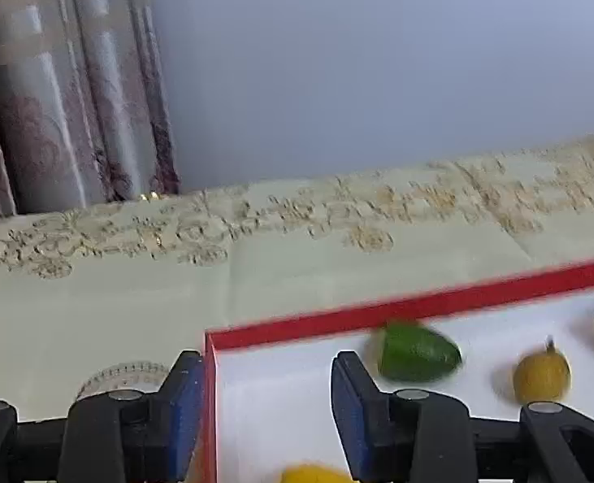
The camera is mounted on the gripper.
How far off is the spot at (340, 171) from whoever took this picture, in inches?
47.8in.
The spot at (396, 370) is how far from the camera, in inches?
It's 11.7in away.
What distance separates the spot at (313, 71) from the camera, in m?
It's roughly 1.133m from the lens.
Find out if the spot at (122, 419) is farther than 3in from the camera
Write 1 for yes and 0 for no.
1
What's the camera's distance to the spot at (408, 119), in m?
Depth: 1.125m.
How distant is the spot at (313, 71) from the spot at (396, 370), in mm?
Roughly 921mm.
